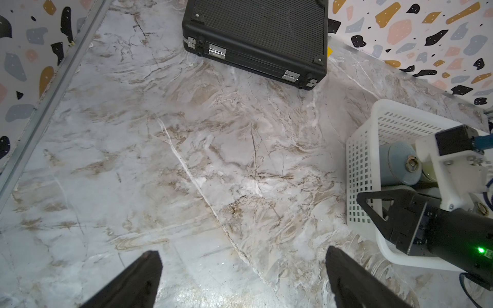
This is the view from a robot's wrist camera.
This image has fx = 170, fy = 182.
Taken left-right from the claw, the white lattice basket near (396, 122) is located 30.7 cm right.
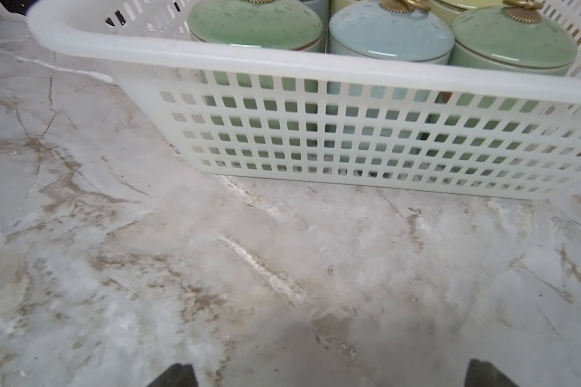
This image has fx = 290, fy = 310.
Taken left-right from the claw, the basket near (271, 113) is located 3.5 cm left.
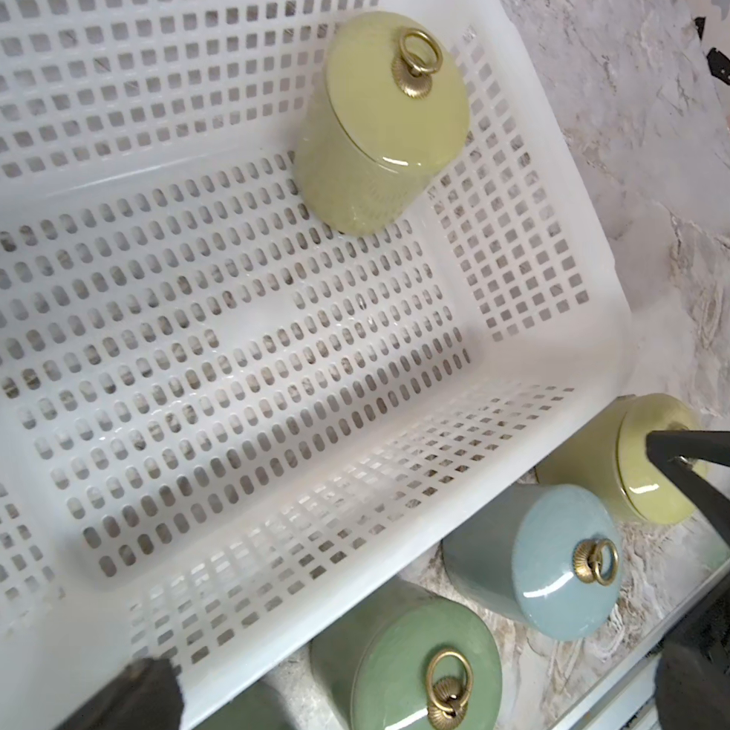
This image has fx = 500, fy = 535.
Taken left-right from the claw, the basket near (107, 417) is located 16.4 cm left.
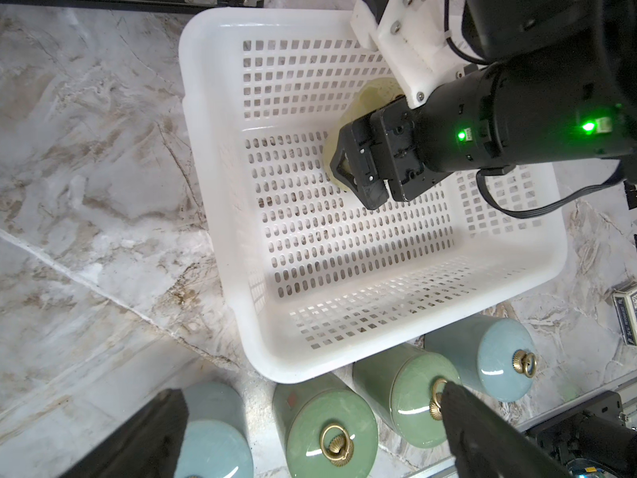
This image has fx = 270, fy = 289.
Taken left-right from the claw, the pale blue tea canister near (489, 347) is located 17.6 cm right.
